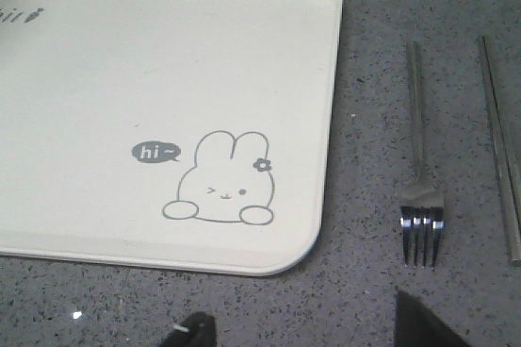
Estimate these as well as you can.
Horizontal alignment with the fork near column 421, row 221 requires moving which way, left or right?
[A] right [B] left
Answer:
[A]
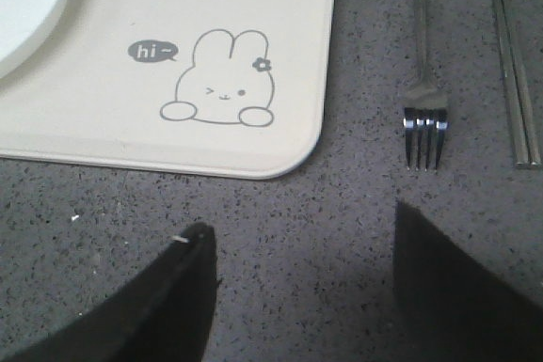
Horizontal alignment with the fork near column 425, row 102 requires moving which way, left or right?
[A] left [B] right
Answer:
[B]
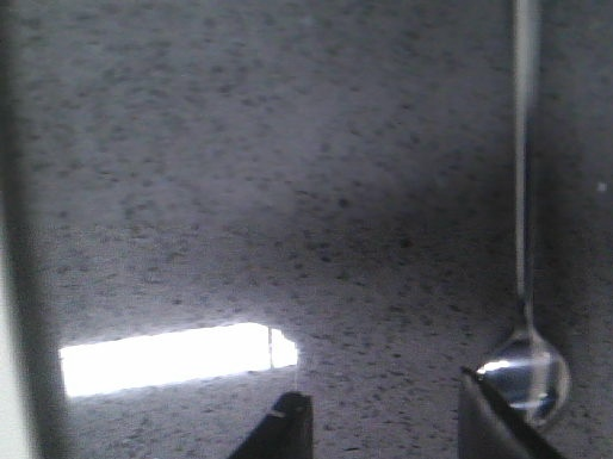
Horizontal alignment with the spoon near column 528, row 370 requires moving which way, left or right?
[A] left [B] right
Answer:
[B]
